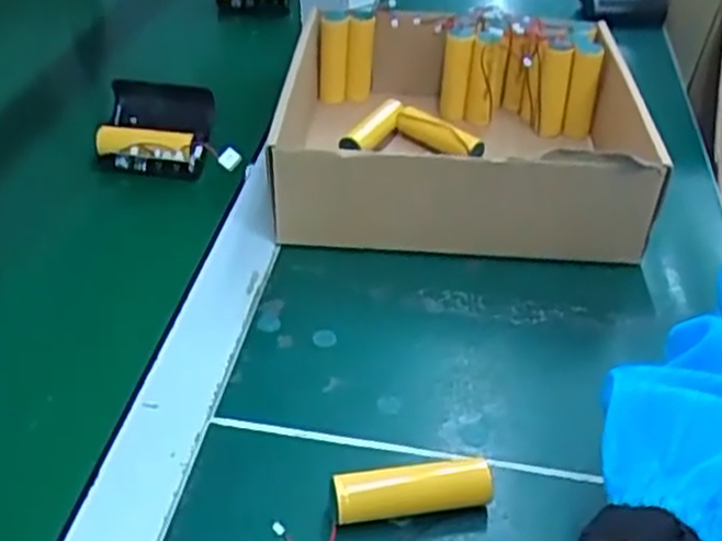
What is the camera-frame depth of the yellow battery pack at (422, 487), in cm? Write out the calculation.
Edges: (335, 500), (492, 479)
True span across the view ~ 7.3 cm
Span in the image = sqrt((492 - 335)**2 + (500 - 479)**2) = 158 px
Focal length ~ 820 px
Depth = focal length * true span / span in the image = 820 * 7.3 / 158 = 37.9 cm
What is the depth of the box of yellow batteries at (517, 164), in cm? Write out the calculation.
Edges: (266, 139), (671, 162)
True span across the view ~ 29.4 cm
Span in the image = sqrt((671 - 266)**2 + (162 - 139)**2) = 406 px
Depth = focal length * true span / span in the image = 820 * 29.4 / 406 = 59.4 cm
